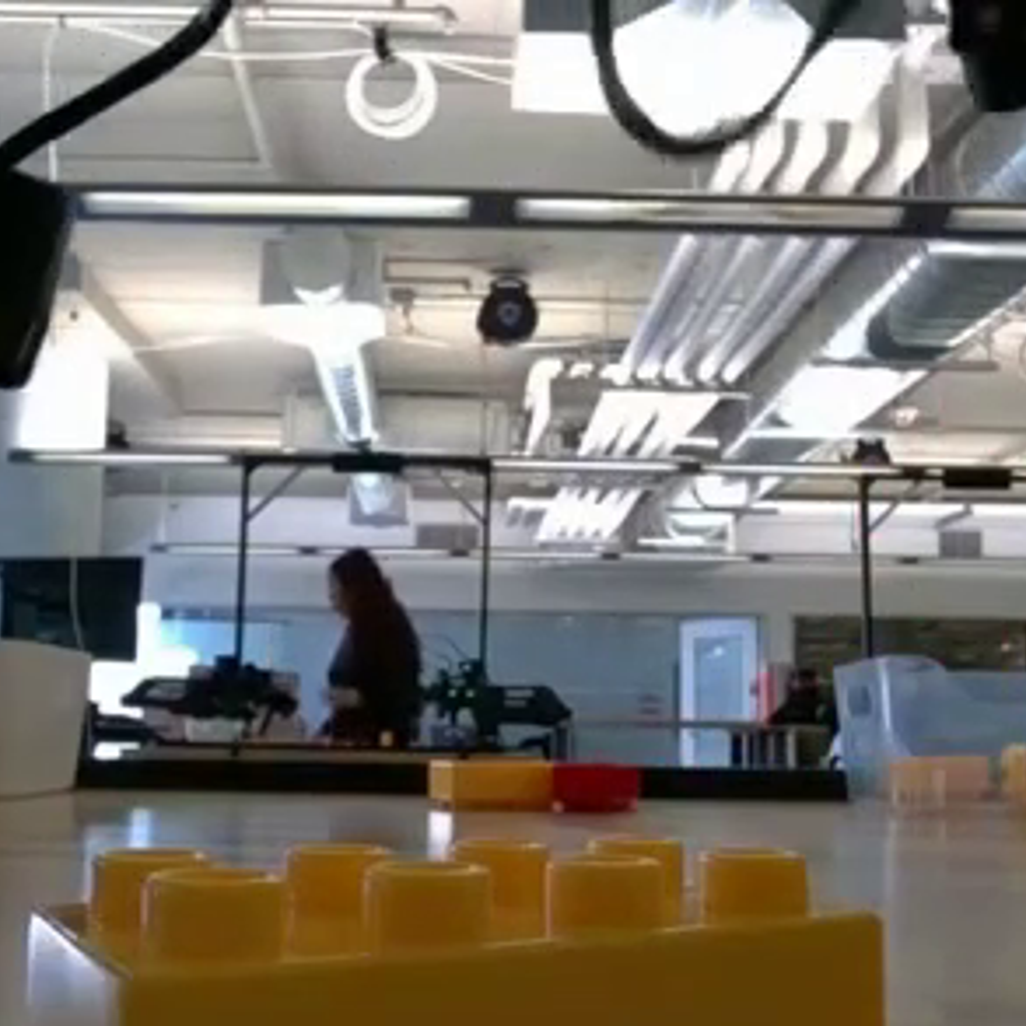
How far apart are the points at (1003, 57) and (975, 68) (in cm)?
2.4
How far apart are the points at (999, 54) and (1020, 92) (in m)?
0.021
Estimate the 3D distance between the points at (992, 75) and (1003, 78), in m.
0.003
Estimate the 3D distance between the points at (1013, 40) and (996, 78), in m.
0.022
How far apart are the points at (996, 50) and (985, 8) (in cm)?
1.1
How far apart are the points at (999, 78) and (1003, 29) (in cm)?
1.2
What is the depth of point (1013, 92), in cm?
30.8
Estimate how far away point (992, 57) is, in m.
0.292
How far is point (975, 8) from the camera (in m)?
0.291
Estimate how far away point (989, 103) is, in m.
0.313
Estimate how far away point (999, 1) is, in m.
0.287
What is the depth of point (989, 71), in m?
0.310
